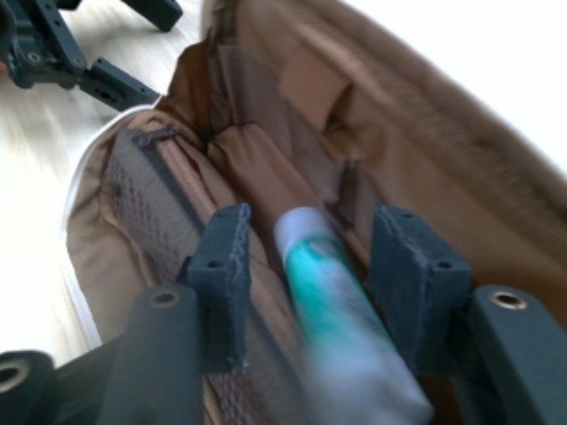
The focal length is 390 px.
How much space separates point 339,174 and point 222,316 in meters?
0.100

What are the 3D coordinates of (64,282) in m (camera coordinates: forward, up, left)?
(0.186, -0.034, 0.107)

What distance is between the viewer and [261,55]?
178mm

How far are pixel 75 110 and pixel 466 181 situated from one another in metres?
0.244

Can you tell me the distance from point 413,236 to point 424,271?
13mm

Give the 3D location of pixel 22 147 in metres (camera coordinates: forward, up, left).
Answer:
(0.234, 0.040, 0.162)

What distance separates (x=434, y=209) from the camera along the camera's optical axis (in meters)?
0.111

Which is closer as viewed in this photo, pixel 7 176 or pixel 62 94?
pixel 7 176

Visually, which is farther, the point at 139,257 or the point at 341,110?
the point at 139,257

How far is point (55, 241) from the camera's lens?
0.649 ft

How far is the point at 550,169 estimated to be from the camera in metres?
0.096

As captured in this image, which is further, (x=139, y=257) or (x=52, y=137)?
(x=52, y=137)

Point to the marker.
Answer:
[328,300]

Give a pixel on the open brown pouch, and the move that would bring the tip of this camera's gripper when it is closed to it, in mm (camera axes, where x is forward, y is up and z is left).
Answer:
[450, 160], offset (2, 22, -42)

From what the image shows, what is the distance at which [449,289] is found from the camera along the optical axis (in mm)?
73

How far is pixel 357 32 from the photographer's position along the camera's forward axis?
0.126 meters

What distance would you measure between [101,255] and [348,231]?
0.115 meters

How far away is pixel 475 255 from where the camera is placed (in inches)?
3.89

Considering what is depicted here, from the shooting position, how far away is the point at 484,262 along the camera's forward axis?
99 mm
